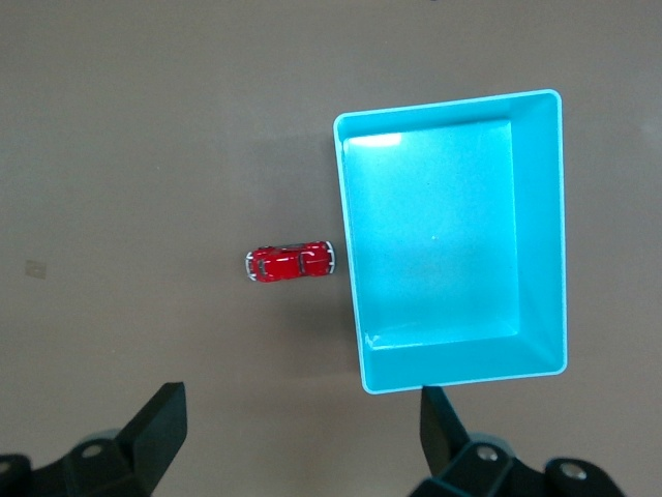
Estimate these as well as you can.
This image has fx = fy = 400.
Planning a pinch grasp on the toy: how wide is it? Roughly is fine.
=> I'd put it at 4 centimetres.
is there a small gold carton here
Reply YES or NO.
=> NO
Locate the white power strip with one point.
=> I don't see a white power strip.
From where this photo was taken, how far away is the box at 433,238? Roughly is fine.
=> 54 centimetres from the camera.
